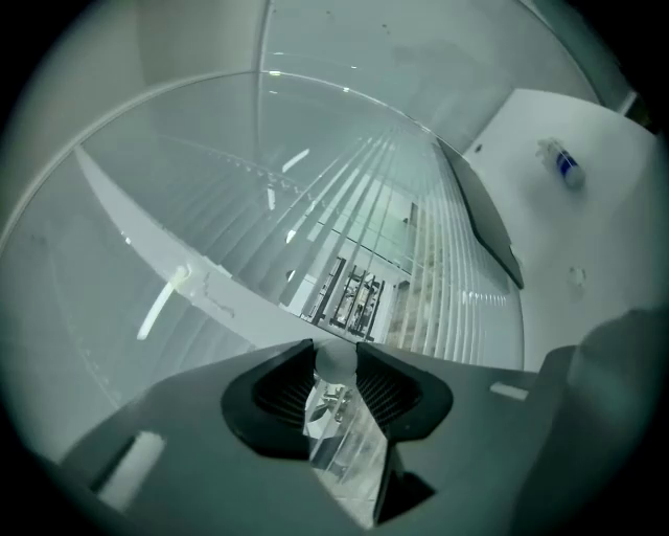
Which is nearer to us in this shot, the wand @ x=336, y=360 or the spot at pixel x=434, y=347?
=> wand @ x=336, y=360
Find the depth of the spot at pixel x=361, y=338. Answer in inches. Just the number.
=> 5.6
Is the spot at pixel x=256, y=150 more in the foreground than the spot at pixel x=300, y=326? Yes or no?
=> No
Can you tell how far the spot at pixel x=406, y=129 is from the camera (inches)? Just the number.
=> 23.2
Which is closer to the camera if you compare the spot at pixel x=383, y=295 and the spot at pixel x=342, y=318?
=> spot at pixel x=342, y=318
Not the pixel distance, the real one: how far is the spot at pixel x=361, y=338 from the spot at pixel x=434, y=347 (inches)? Just the number.
=> 3.8
Next, the distance between the wand @ x=336, y=360 and the spot at pixel x=406, y=129. Answer in inches. Just the number.
=> 37.3
